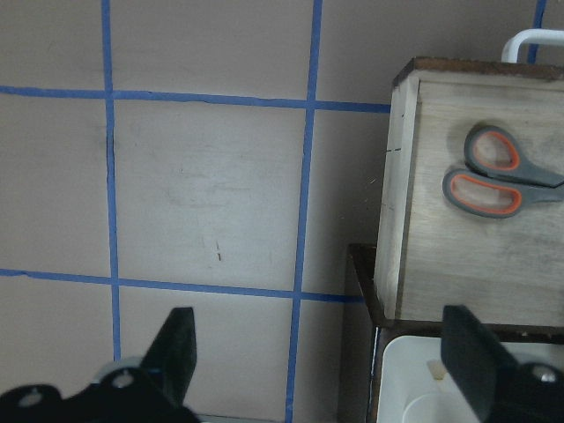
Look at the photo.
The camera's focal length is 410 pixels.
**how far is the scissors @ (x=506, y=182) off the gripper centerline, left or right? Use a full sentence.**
Relative to the jaws, the side-to-side position of the scissors @ (x=506, y=182) is 17.4 cm to the right.

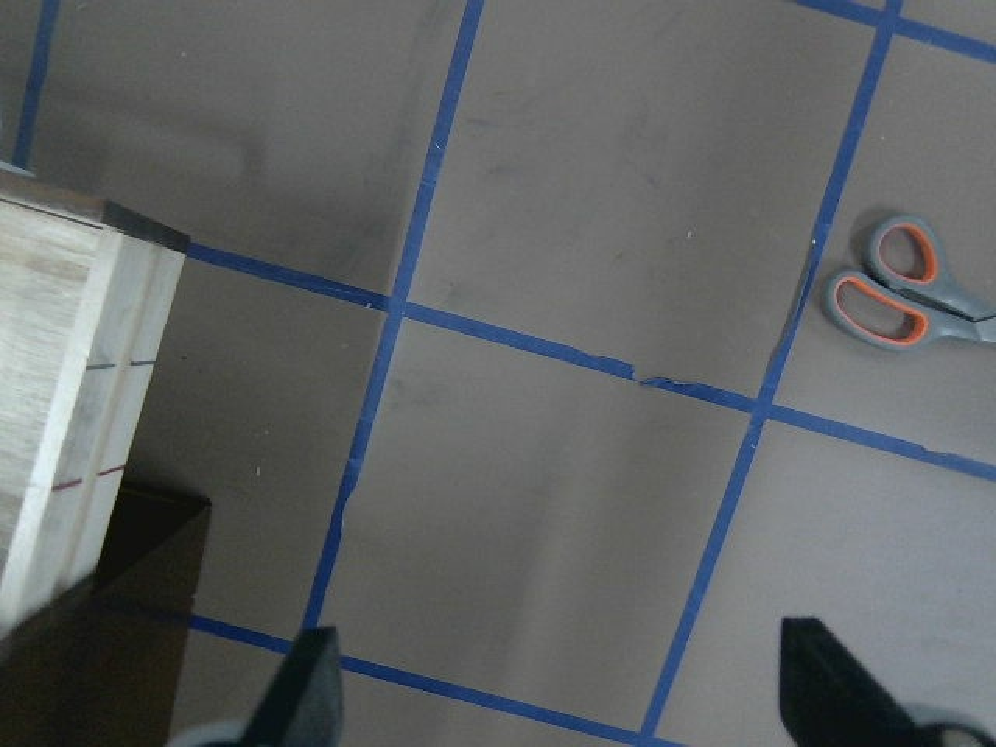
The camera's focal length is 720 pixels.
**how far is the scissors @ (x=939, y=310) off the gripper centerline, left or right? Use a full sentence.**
Relative to the jaws, the side-to-side position of the scissors @ (x=939, y=310) is 25.2 cm to the right.

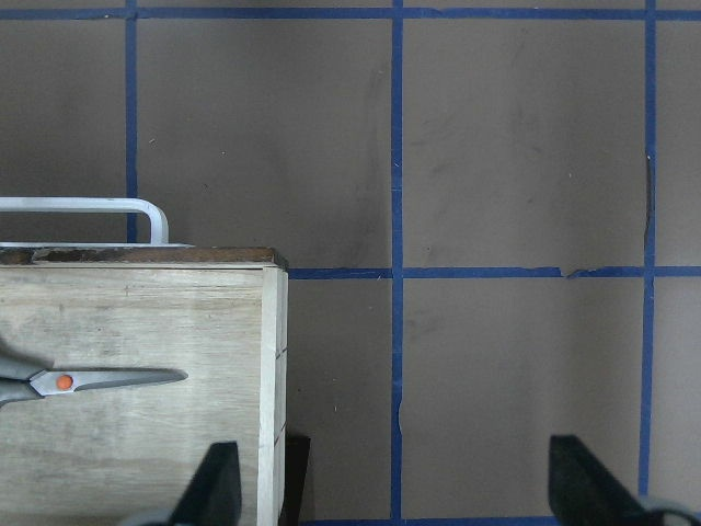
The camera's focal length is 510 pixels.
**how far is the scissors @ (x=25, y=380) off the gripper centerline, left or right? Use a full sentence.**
Relative to the jaws, the side-to-side position of the scissors @ (x=25, y=380) is 23.8 cm to the left.

